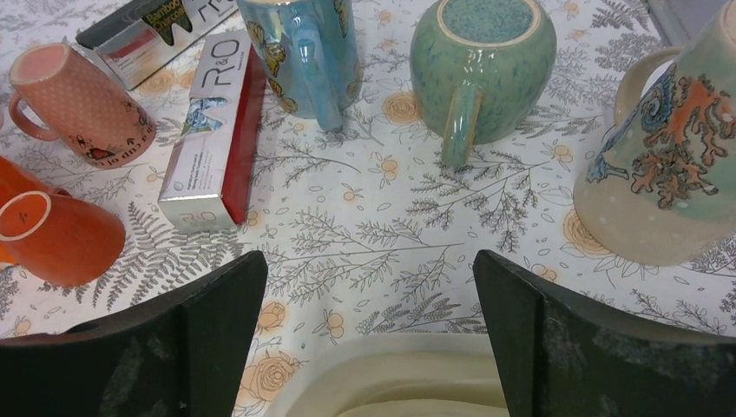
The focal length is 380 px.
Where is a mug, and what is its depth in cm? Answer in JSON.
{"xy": [302, 29], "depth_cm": 25.3}
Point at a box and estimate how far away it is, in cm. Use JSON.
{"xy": [206, 188], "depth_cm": 26.0}
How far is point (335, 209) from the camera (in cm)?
29.3
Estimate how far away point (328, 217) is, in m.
0.290
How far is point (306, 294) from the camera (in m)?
0.261
